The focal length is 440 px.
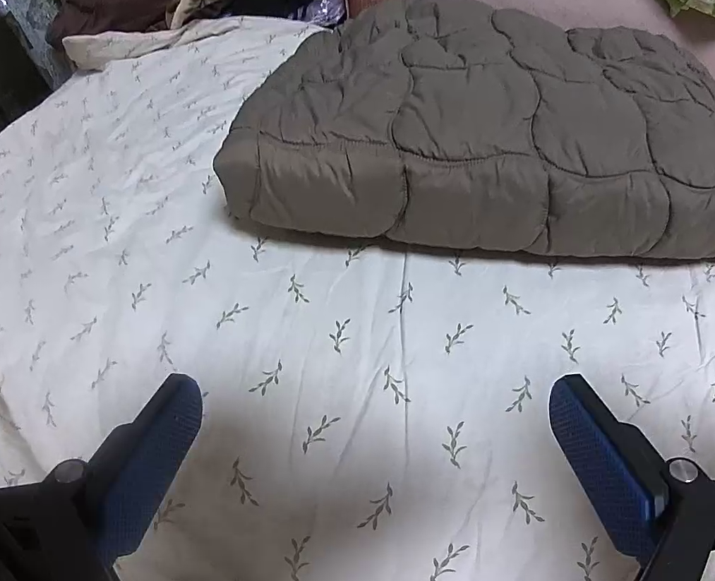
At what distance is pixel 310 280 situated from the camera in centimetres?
31.7

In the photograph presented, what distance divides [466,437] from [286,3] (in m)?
0.727

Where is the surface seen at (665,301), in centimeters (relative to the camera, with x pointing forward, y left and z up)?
(28.3, -24.4, -1.4)

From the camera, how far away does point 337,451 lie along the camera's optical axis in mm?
234

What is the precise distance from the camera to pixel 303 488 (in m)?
0.222

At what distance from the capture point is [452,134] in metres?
0.275

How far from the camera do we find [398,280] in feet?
1.032

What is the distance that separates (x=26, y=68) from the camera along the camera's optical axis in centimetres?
73.2

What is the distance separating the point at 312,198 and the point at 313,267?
0.058 m

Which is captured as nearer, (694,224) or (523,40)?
(694,224)

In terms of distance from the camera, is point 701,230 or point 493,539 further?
point 701,230

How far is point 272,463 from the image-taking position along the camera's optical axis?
0.757ft

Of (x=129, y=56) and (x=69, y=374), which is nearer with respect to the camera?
(x=69, y=374)

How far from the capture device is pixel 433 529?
0.203 m

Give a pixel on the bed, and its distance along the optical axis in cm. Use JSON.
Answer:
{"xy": [26, 291], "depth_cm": 31.1}

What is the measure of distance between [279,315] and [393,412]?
10.5 cm

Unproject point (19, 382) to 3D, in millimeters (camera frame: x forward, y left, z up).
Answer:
(253, 259, -77)

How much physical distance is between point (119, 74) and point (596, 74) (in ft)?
2.227
